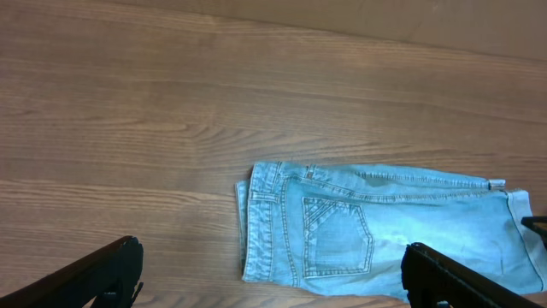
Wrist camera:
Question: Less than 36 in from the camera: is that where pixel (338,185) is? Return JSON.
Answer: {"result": true}

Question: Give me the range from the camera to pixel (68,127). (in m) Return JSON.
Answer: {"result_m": 0.476}

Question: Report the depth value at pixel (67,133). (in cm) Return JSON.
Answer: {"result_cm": 47.3}

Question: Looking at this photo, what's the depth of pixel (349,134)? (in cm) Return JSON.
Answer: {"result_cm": 55.0}

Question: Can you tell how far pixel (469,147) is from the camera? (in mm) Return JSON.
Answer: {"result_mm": 583}

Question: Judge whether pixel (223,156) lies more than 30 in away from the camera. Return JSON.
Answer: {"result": false}

